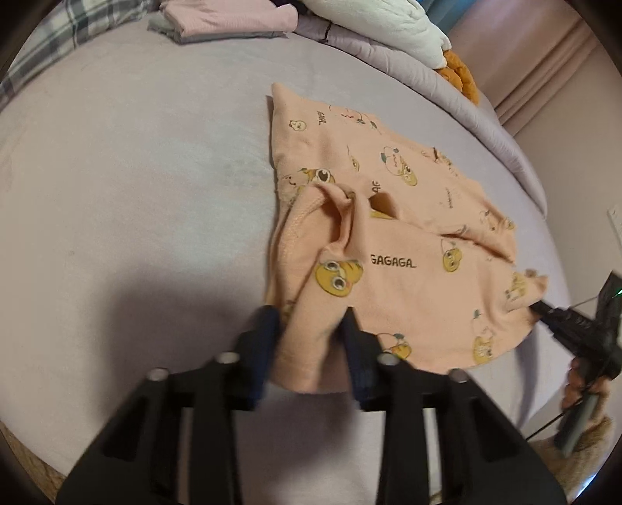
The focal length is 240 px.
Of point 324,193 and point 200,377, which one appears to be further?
point 324,193

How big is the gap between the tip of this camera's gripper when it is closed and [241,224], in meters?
0.066

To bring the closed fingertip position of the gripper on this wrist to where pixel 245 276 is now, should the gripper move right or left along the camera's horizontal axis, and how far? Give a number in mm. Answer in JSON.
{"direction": "left", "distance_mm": 34}

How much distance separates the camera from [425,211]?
0.193m

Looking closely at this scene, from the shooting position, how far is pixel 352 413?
0.105 m

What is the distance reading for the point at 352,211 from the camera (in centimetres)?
13.6

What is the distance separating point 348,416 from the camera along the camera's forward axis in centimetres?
10.4

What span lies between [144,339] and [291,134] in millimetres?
159

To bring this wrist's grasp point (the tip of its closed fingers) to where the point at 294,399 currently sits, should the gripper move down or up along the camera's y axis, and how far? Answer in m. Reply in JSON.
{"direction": "down", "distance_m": 0.036}

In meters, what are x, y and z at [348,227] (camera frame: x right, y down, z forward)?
(0.021, -0.015, 0.135)

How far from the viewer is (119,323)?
8.2cm

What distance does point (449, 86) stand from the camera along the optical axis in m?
0.450

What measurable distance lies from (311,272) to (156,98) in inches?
8.40

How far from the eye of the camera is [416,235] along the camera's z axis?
0.500 ft

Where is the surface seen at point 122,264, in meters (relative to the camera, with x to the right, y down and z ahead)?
(-0.098, 0.006, 0.095)

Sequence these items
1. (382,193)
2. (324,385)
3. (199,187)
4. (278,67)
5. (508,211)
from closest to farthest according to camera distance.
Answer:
(324,385), (199,187), (382,193), (278,67), (508,211)

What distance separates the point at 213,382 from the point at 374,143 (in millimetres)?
230

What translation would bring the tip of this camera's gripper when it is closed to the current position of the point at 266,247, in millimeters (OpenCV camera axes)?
(-25, -38, 2)

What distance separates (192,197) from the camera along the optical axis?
12.7 cm

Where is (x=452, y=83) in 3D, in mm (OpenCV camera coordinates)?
(467, -566, 535)

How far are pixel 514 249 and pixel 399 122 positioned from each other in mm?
252

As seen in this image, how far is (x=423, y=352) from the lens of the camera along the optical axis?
13.0cm

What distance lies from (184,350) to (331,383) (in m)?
0.070

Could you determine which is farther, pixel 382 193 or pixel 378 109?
pixel 378 109

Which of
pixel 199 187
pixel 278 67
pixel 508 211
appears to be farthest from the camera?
pixel 508 211

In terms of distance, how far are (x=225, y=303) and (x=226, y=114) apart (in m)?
0.158
